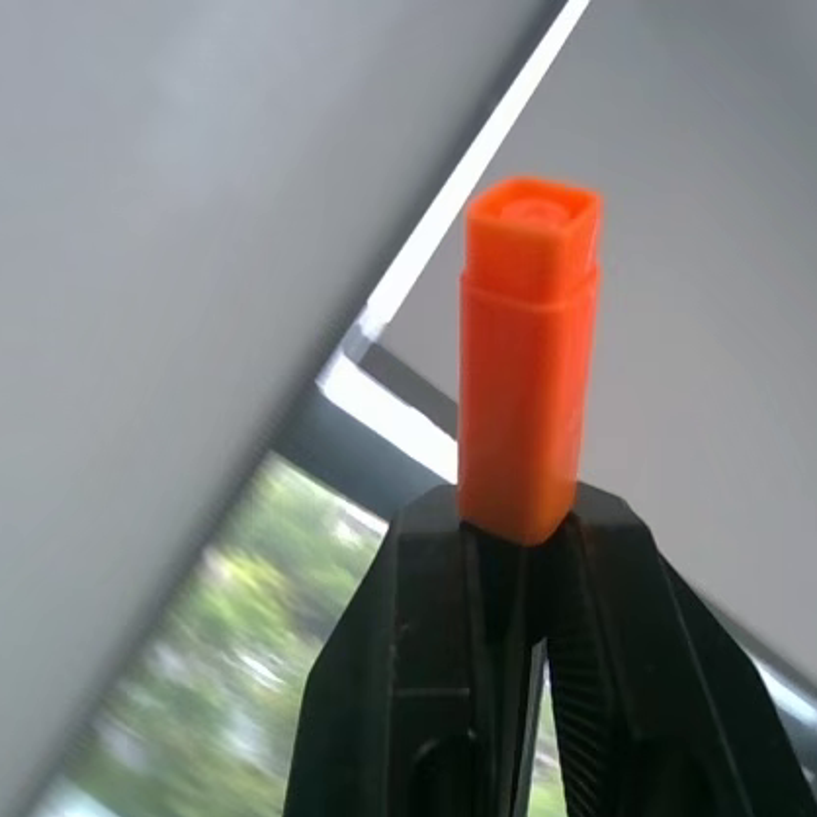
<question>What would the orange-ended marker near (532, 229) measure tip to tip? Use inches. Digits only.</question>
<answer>1.4</answer>
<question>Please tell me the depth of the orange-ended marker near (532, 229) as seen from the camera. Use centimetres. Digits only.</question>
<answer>6.5</answer>
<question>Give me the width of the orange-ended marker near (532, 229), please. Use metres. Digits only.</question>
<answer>0.012</answer>
